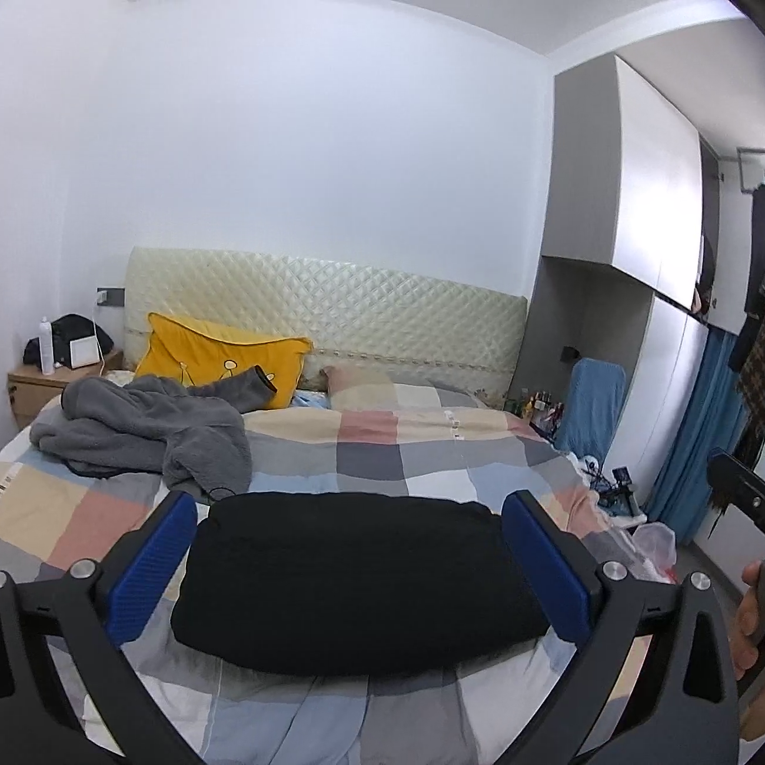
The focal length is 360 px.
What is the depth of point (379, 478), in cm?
91.2
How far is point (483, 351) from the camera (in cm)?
153.8
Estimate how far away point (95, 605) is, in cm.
5.6
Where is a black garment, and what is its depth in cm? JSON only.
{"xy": [295, 582], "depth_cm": 38.9}
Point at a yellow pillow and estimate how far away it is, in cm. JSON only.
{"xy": [193, 352], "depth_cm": 124.2}
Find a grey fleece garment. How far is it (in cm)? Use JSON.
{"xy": [145, 426], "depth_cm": 78.8}
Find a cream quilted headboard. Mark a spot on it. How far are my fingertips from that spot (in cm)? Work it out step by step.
Where the fingertips would meet: pixel (347, 482), depth ≈ 13.1 cm
Cream quilted headboard: pixel (439, 330), depth ≈ 148.4 cm
Forward = object depth - fingertip depth = 148.4 - 13.1 = 135.3 cm
Right of the fingertips ≈ 38.4 cm
Down from the fingertips ≈ -27.7 cm
Straight-line distance = √(forward² + right² + down²) = √(135.3² + 38.4² + (-27.7)²) = 143.3 cm
